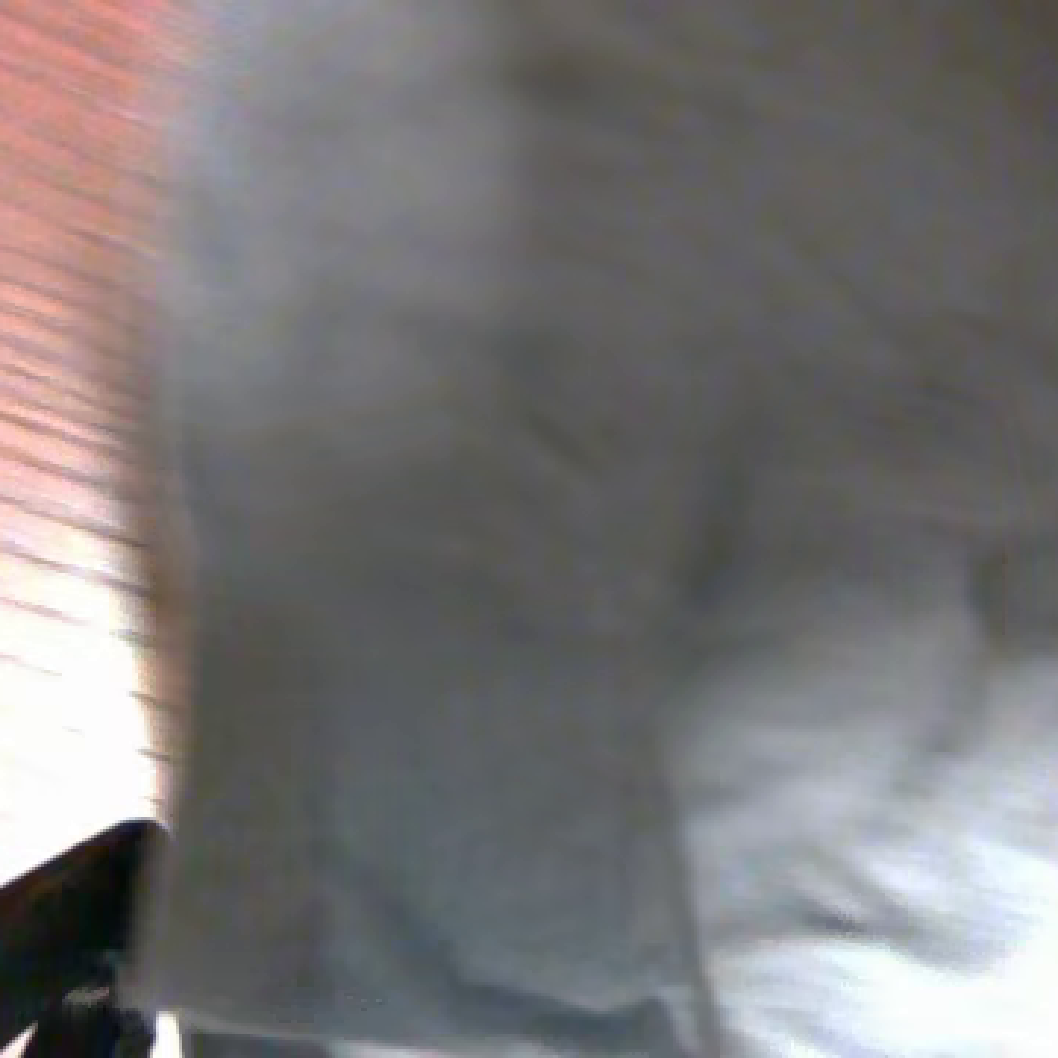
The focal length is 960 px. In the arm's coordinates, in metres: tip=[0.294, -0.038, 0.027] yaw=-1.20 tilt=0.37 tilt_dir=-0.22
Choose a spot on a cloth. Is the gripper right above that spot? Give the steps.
Cloth: at (568, 530)
Where the gripper would land: (566, 728)
Gap right in the picture ≈ 0.000 m
Gap up in the picture ≈ 0.028 m
Picture right, in the arm's axes = (cos(yaw), sin(yaw)) = (cos(-1.20), sin(-1.20)) = (0.362, -0.932)
Picture up, in the arm's axes = (-sin(yaw), cos(yaw)) = (0.932, 0.362)
Move = gap right · picture right + gap up · picture up = 0.000 · (0.362, -0.932) + 0.028 · (0.932, 0.362) = (0.026, 0.010) m
Goal = tip + move = (0.294, -0.038) + (0.026, 0.010) = (0.320, -0.028) m
Length of the move = √(0.026² + 0.010²) = 0.028 m
Lined up (within 0.02 m)? 0.028 ≥ 0.02, so no
